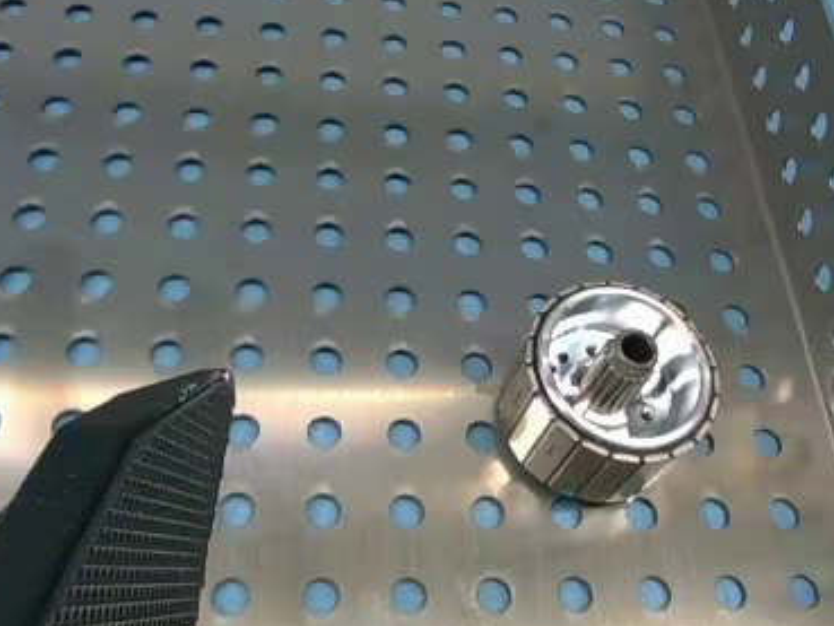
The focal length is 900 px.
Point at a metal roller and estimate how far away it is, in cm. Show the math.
Position in the image: (606, 392)
Edges: (520, 474), (682, 313)
Apparent span = √((682 - 520)² + (474 - 313)²) = 228 px
Physical span ≈ 5.0 cm
Depth = focal length · physical span / apparent span = 900 · 5.0 / 228 = 19.7 cm
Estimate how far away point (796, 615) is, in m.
0.19
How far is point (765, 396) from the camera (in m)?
0.22
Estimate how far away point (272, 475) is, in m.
0.19
